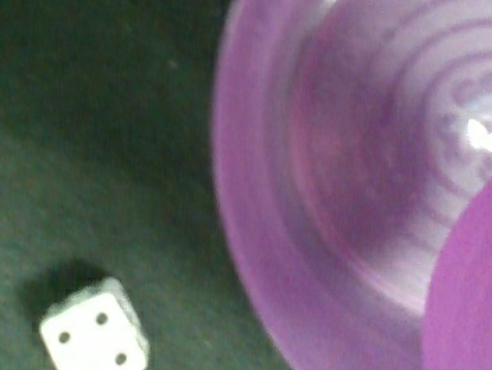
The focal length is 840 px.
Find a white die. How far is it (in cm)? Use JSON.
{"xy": [92, 335], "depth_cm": 16.6}
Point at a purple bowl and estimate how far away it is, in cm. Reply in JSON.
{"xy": [418, 31], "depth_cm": 18.0}
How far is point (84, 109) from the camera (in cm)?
18.2
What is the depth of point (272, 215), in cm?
16.9
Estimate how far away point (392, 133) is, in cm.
18.0
